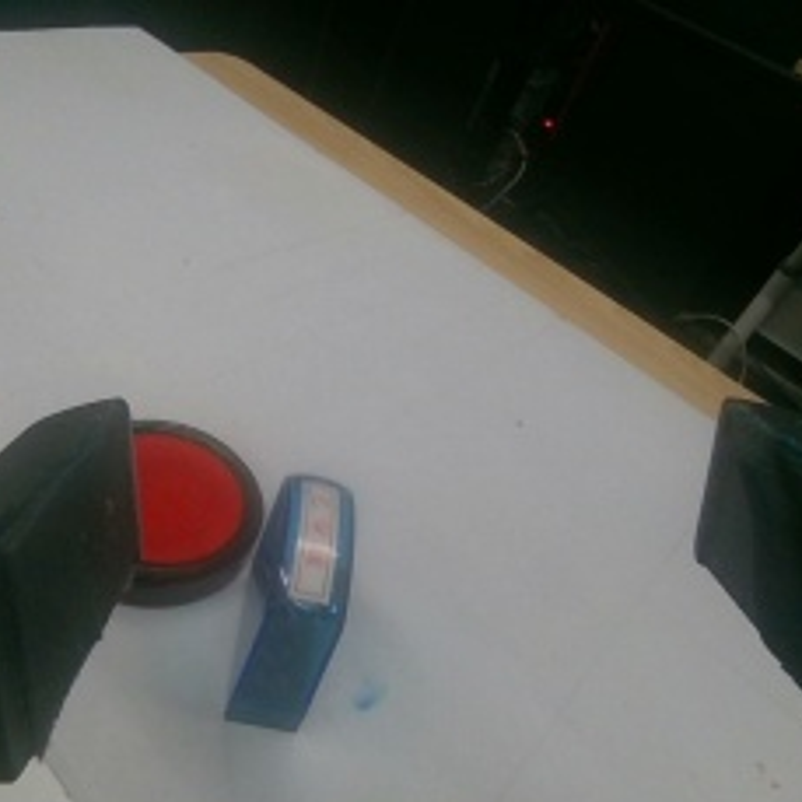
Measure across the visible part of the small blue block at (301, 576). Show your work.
Real size ≈ 7.0 cm
Opposite edges: (273, 728), (320, 477)
Size in the image = √((320 - 273)² + (728 - 477)²) = 255 px
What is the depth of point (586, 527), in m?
0.312
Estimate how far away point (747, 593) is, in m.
0.088
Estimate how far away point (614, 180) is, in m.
1.747
